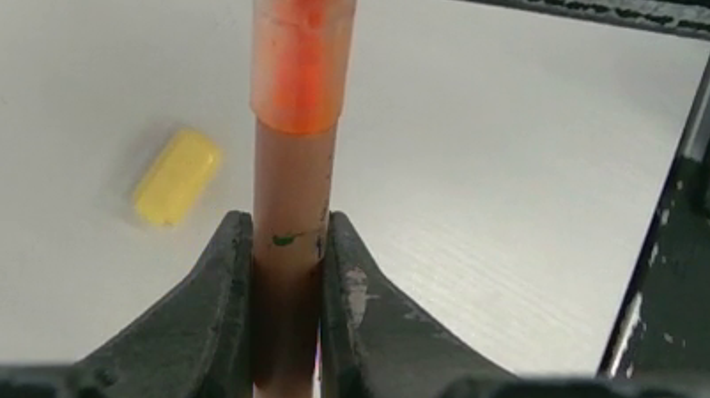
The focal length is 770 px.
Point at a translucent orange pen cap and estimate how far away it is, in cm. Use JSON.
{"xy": [305, 7], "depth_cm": 9.6}
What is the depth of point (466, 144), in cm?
37.3
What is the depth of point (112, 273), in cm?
33.1
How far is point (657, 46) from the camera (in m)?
0.404
